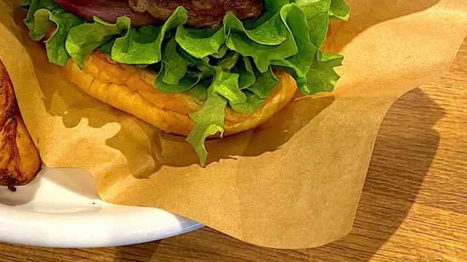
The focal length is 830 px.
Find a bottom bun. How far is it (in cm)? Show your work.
Position in the image: (163, 104)
Endpoints: (67, 76), (274, 113)
Apparent size = √((274 − 67)² + (113 − 76)²) = 210 px
Actual size ≈ 7.5 cm
Distance = focal length × actual size ÷ apparent size = 830 × 7.5 ÷ 210 = 29.6 cm
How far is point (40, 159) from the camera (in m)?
0.28
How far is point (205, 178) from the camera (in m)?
0.28
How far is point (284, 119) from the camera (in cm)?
30.2
